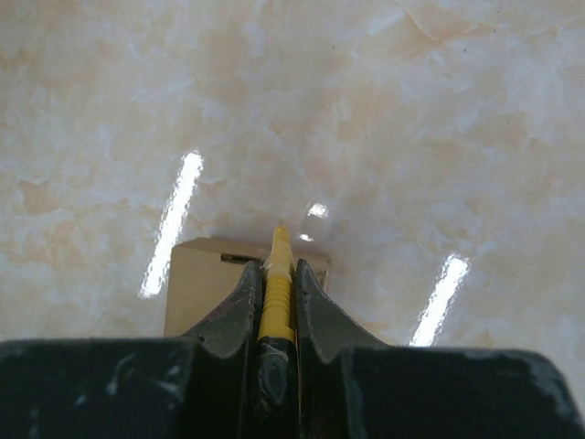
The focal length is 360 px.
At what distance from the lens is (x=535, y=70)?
0.718ft

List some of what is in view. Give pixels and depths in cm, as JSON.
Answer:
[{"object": "box", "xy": [196, 284], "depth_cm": 22.8}, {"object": "yellow utility knife", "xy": [276, 265], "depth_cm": 13.8}]

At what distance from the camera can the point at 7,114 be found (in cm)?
28.7

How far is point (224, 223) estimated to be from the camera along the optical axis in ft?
0.855

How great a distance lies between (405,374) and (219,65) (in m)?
0.262

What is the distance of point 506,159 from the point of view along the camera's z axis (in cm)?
22.5

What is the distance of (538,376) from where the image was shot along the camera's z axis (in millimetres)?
32

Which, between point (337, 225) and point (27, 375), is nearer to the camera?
point (27, 375)

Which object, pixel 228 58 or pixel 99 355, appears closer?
pixel 99 355

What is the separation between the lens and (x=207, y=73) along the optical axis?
255 millimetres

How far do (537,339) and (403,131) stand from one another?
161mm

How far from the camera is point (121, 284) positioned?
0.279 m

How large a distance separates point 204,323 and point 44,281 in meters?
0.275

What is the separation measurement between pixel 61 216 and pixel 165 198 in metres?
0.093

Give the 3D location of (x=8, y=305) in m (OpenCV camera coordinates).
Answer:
(-0.240, 0.070, 0.299)

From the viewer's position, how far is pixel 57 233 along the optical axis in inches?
11.26

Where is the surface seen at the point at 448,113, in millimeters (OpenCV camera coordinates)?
(100, -70, 229)
